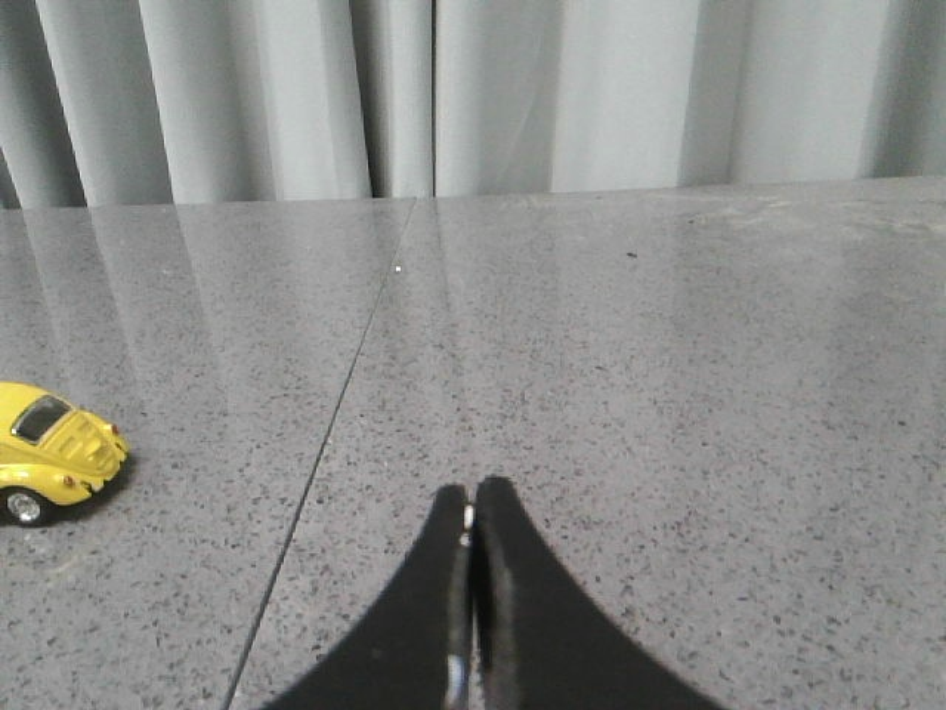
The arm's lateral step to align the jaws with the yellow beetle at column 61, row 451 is 14.9 cm left.
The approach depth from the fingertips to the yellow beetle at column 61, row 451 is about 13.2 cm.
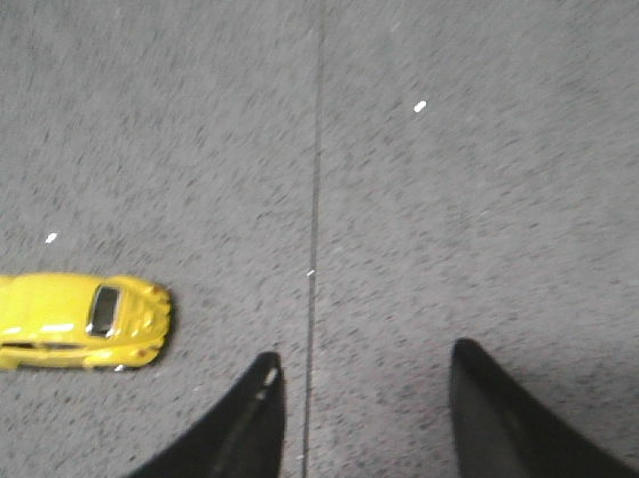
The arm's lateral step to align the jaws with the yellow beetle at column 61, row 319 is 14.4 cm left.
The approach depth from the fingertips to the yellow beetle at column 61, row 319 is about 13.5 cm.
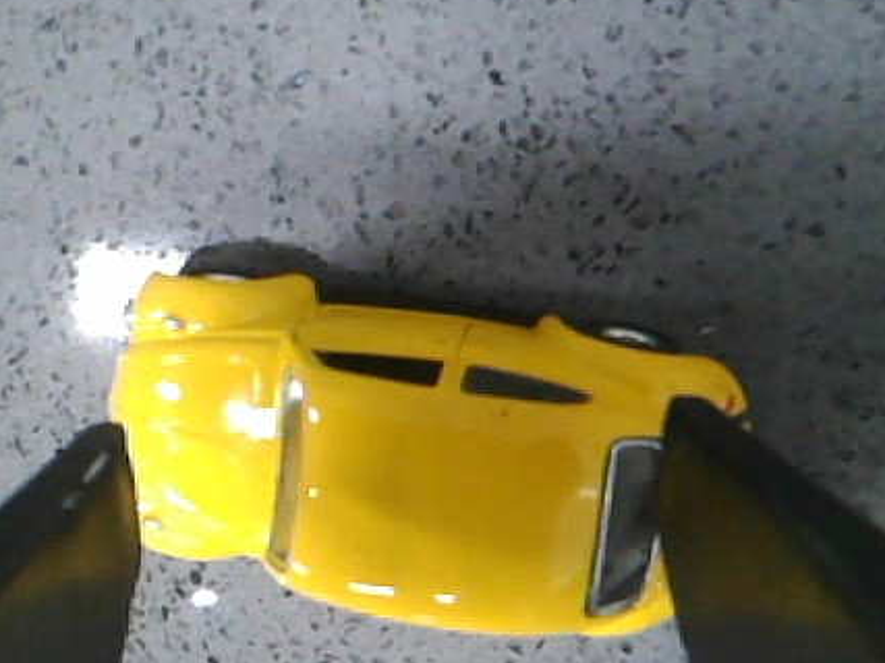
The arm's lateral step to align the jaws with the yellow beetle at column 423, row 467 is 0.2 cm right.
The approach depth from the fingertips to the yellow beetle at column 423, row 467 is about 2.5 cm.
